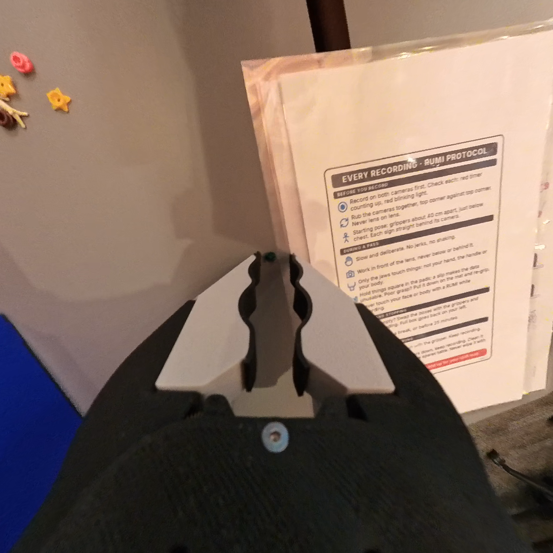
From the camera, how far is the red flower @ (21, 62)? 112mm
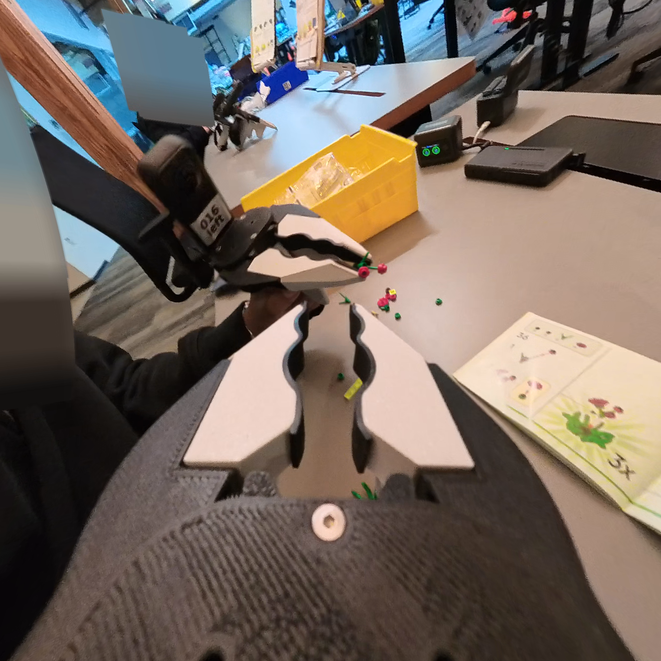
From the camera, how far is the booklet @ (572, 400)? 212mm
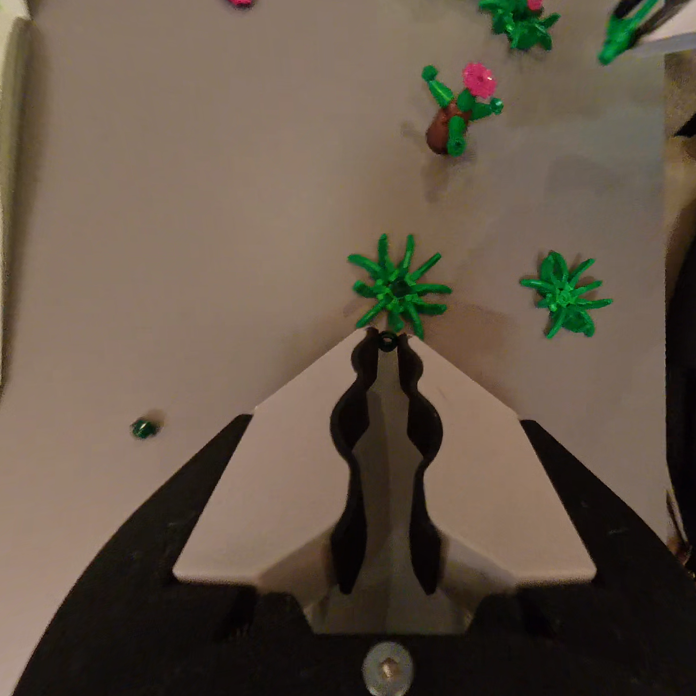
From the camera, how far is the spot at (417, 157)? 206mm
